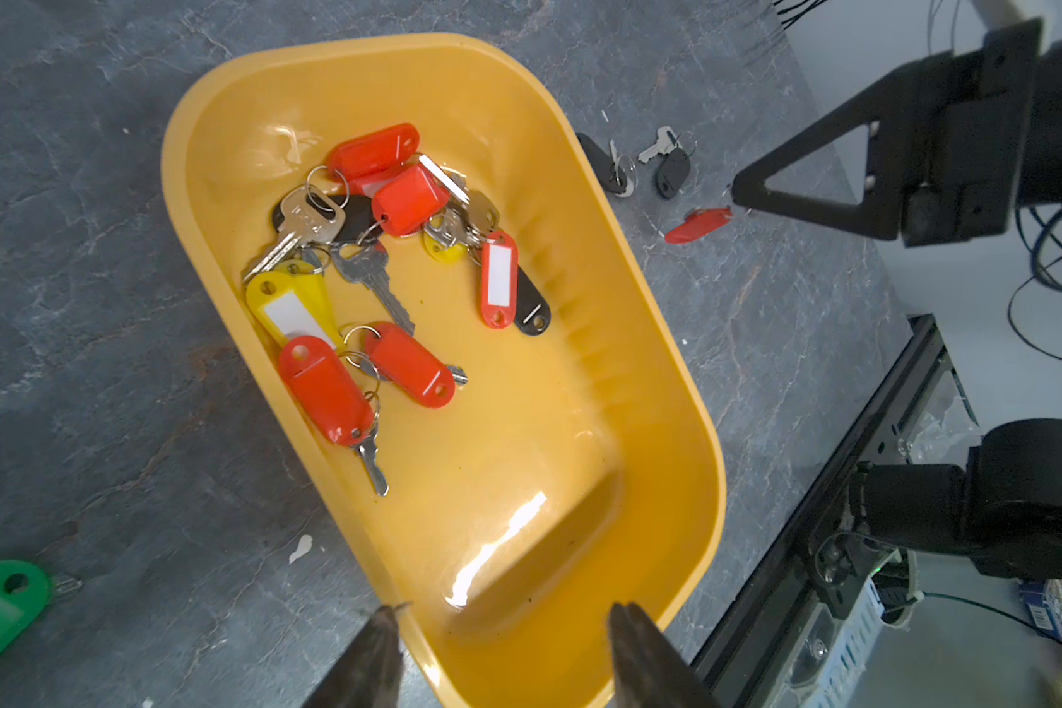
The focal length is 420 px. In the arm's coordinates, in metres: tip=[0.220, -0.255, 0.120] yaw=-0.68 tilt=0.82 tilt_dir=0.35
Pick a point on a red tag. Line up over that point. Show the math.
Red tag: pixel (499, 253)
Where the gripper would land: (387, 551)
Offset right in the picture ≈ 0.049 m
Offset up in the picture ≈ 0.141 m
Picture right, in the arm's axes = (cos(yaw), sin(yaw)) = (cos(-0.68), sin(-0.68)) = (0.778, -0.629)
Picture up, in the arm's axes = (-sin(yaw), cos(yaw)) = (0.629, 0.778)
Move = offset right · picture right + offset up · picture up = 0.049 · (0.778, -0.629) + 0.141 · (0.629, 0.778) = (0.127, 0.079) m
New position = tip + move = (0.220, -0.255) + (0.127, 0.079) = (0.347, -0.176) m
Length of the move = √(0.127² + 0.079²) = 0.150 m
Lined up to begin with (within 0.02 m)? 0.150 ≥ 0.02, so no
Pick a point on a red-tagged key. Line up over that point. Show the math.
Red-tagged key: pixel (318, 380)
Where the gripper would land: (387, 551)
Offset right in the picture ≈ -0.035 m
Offset up in the picture ≈ 0.068 m
Picture right, in the arm's axes = (cos(yaw), sin(yaw)) = (cos(-0.68), sin(-0.68)) = (0.778, -0.629)
Picture up, in the arm's axes = (-sin(yaw), cos(yaw)) = (0.629, 0.778)
Move = offset right · picture right + offset up · picture up = -0.035 · (0.778, -0.629) + 0.068 · (0.629, 0.778) = (0.016, 0.075) m
New position = tip + move = (0.220, -0.255) + (0.016, 0.075) = (0.236, -0.180) m
Length of the move = √(0.016² + 0.075²) = 0.077 m
Lined up to begin with (within 0.02 m)? 0.077 ≥ 0.02, so no
